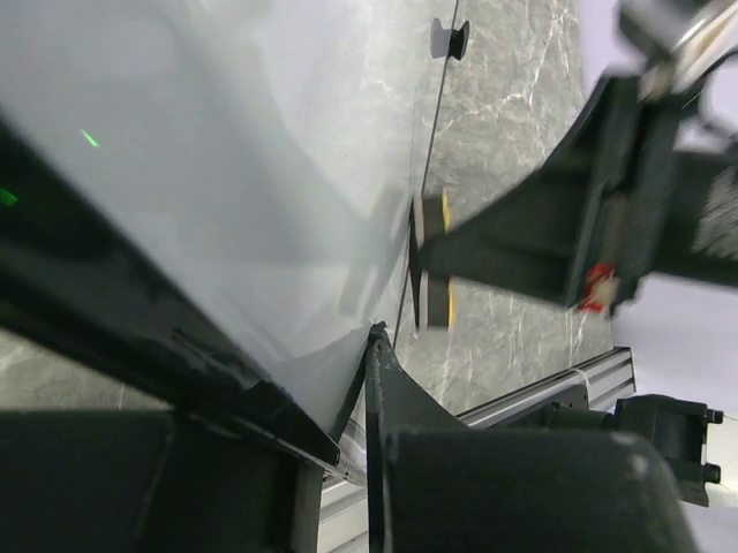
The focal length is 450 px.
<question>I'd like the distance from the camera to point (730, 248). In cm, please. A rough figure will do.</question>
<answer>17 centimeters</answer>
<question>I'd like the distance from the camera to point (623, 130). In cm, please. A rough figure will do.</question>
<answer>18 centimeters</answer>
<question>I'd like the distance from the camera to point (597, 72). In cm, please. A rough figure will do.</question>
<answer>68 centimeters</answer>
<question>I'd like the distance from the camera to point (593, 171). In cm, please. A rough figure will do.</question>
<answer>19 centimeters</answer>
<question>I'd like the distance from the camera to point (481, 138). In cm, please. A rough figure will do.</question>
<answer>45 centimeters</answer>
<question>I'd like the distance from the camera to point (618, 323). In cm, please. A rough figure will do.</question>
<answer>70 centimeters</answer>
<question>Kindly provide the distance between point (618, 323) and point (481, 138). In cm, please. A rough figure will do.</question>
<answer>42 centimeters</answer>
